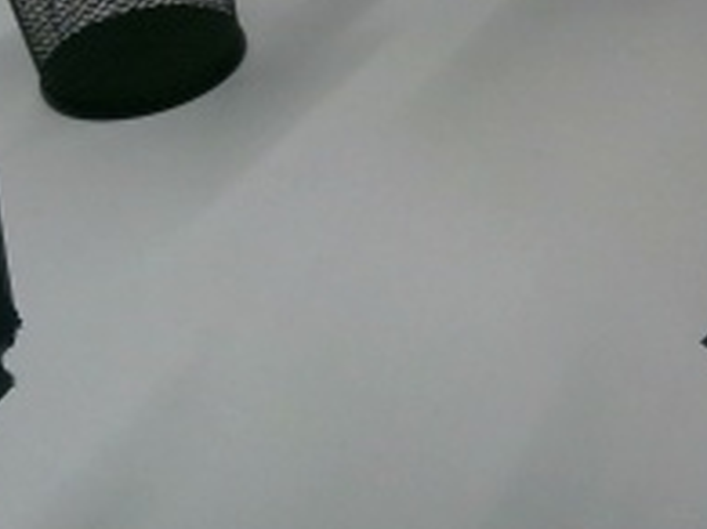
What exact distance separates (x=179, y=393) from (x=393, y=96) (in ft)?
0.446

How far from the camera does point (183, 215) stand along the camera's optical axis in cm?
23.5

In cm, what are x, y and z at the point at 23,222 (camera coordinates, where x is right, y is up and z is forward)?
(-10.4, 1.3, 24.0)

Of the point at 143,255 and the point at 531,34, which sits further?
the point at 531,34

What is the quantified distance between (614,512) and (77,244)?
161 mm

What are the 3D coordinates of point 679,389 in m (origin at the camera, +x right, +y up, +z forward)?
(0.069, -0.027, 0.173)

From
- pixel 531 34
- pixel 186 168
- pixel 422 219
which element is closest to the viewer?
pixel 422 219

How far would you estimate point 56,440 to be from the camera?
178mm

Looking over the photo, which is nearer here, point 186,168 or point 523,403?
point 523,403

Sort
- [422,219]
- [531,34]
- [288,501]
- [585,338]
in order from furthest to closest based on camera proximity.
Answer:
1. [531,34]
2. [422,219]
3. [585,338]
4. [288,501]

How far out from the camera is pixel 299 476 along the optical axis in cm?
16.5

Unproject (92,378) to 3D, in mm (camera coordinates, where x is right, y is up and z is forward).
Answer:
(-64, -28, 190)

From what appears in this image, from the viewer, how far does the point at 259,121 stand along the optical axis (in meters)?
0.269

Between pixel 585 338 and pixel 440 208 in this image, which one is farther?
pixel 440 208

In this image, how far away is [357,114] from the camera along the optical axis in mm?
267

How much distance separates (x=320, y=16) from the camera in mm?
324

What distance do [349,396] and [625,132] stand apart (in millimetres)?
127

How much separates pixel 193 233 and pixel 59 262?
0.131ft

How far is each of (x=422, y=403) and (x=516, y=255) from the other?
0.054 meters

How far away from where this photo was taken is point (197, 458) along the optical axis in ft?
0.559

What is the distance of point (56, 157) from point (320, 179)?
0.097 m

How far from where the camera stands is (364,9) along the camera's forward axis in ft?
1.066

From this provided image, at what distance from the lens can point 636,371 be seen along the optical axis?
17.8cm
